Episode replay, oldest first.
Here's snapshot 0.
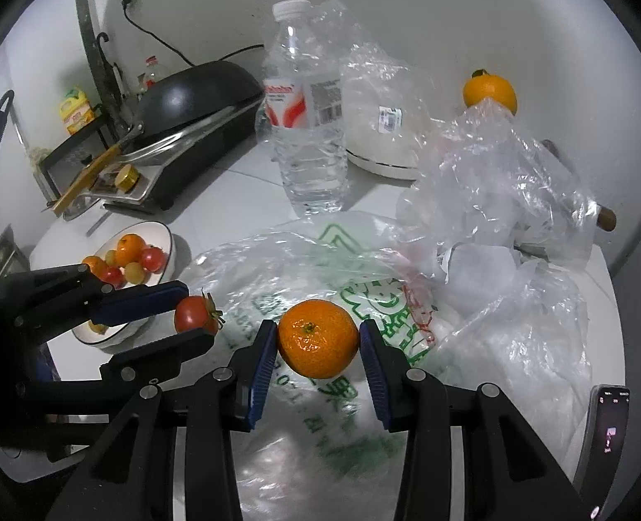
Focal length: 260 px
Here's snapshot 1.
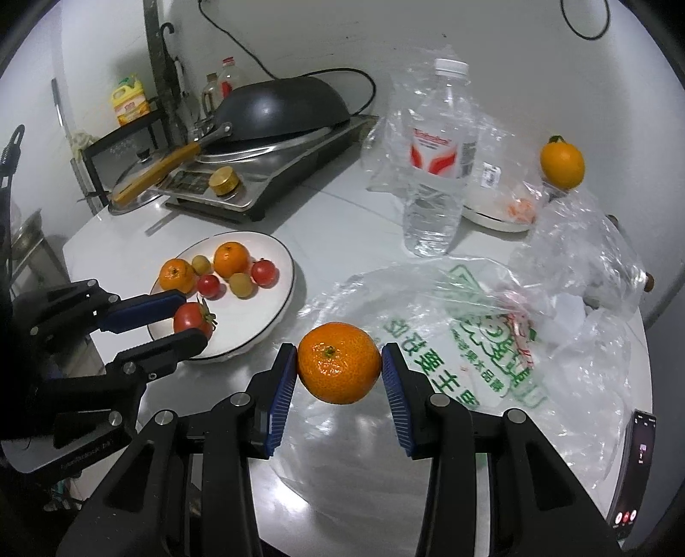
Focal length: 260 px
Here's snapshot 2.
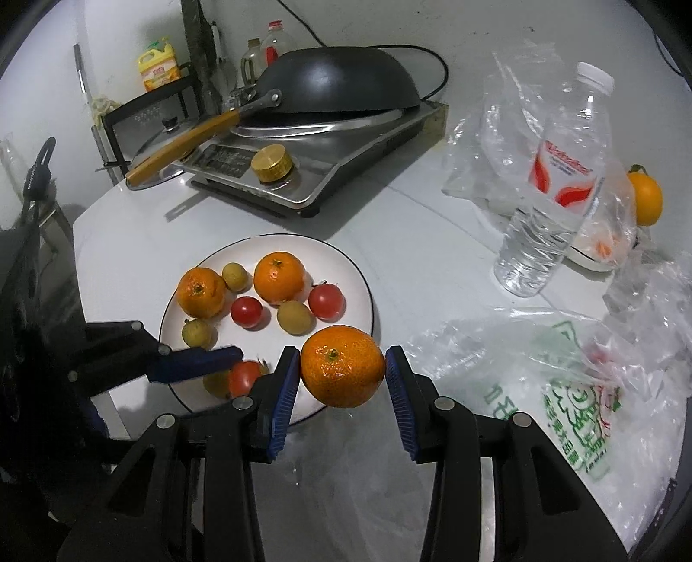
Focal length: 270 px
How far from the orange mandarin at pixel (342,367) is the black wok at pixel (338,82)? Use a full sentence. The estimated distance from the orange mandarin at pixel (342,367) to the black wok at pixel (338,82) is 36.8 centimeters.
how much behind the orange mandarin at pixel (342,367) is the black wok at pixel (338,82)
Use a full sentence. Seen from the camera, the black wok at pixel (338,82) lies further off than the orange mandarin at pixel (342,367) by about 18.9 centimeters.
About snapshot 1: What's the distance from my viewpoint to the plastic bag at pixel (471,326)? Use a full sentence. The range from the camera to the plastic bag at pixel (471,326) is 23.6 centimeters.
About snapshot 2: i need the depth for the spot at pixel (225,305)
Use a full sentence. From the lens, the spot at pixel (225,305) is about 22.5 centimeters away.
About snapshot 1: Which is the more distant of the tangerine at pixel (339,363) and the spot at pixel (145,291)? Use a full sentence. Of the tangerine at pixel (339,363) and the spot at pixel (145,291), the more remote from the camera is the spot at pixel (145,291).
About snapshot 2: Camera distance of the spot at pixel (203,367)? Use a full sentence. Looking through the camera, the spot at pixel (203,367) is about 13.4 centimeters away.
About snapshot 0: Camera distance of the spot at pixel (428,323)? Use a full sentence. Relative to the camera, the spot at pixel (428,323) sits at a depth of 16.7 centimeters.
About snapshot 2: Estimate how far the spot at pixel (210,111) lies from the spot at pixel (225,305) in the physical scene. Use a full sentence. The 3D distance between the spot at pixel (225,305) and the spot at pixel (210,111) comes to 95.8 centimeters.
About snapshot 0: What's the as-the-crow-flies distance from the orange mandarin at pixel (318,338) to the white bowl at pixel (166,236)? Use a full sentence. In the real scene, the orange mandarin at pixel (318,338) and the white bowl at pixel (166,236) are separated by 23.8 centimeters, point to point.
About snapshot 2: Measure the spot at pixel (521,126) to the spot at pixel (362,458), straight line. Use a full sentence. distance from the spot at pixel (521,126) to the spot at pixel (362,458) is roughly 31.8 centimeters
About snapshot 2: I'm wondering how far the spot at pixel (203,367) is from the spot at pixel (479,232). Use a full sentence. The direct distance between the spot at pixel (479,232) and the spot at pixel (203,367) works out to 31.0 centimeters.
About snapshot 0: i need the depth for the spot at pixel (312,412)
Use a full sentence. The z-distance from the camera to the spot at pixel (312,412) is 15.5 centimeters.
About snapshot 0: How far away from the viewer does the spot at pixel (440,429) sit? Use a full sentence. The z-distance from the camera to the spot at pixel (440,429) is 5.3 centimeters.
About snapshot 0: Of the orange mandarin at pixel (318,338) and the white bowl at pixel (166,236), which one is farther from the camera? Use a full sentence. Of the white bowl at pixel (166,236) and the orange mandarin at pixel (318,338), the camera is farther from the white bowl.
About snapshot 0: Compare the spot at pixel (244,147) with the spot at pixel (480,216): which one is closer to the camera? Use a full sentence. Weighing the spot at pixel (244,147) against the spot at pixel (480,216) for camera distance, the nearer is the spot at pixel (480,216).
